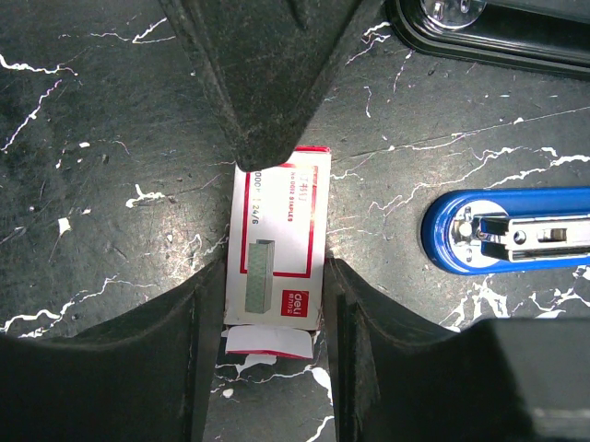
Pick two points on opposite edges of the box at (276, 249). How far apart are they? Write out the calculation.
True span ≈ 3.6 cm
Endpoints: (228, 246), (324, 252)
Span in pixels = √((324 − 228)² + (252 − 246)²) = 96 px
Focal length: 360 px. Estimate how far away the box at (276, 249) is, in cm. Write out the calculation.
Distance from the camera = focal length × true span / span in pixels = 360 × 3.6 / 96 = 13.5 cm
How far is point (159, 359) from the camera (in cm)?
6.9
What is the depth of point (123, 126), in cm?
14.7
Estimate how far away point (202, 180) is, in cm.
15.1
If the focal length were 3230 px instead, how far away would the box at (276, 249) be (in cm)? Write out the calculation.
Distance from the camera = focal length × true span / span in pixels = 3230 × 3.6 / 96 = 121.1 cm
